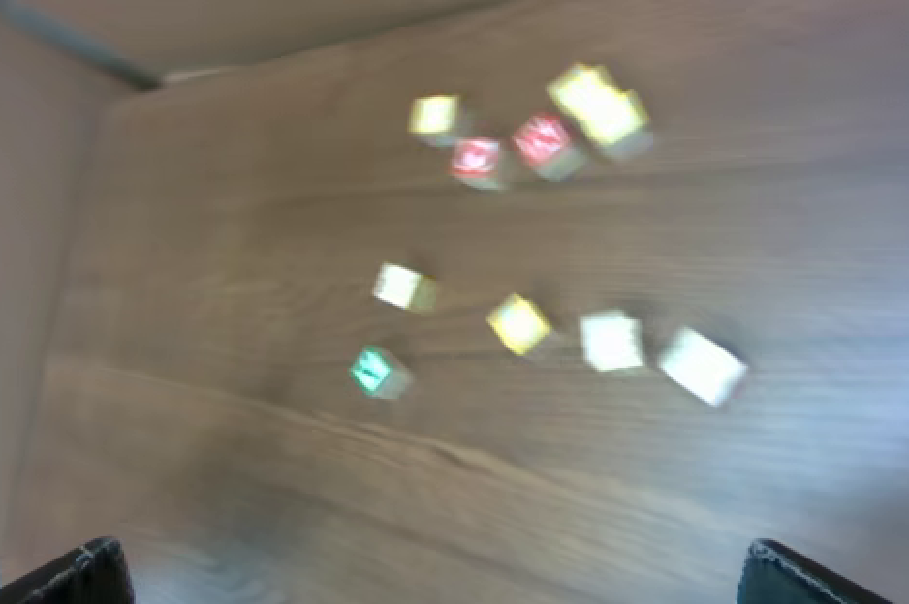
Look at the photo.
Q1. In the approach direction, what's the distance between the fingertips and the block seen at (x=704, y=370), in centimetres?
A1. 25.2cm

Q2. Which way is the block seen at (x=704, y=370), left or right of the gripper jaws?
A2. right

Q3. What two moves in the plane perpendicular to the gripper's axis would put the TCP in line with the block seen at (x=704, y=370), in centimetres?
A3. right 15.6cm and down 9.4cm

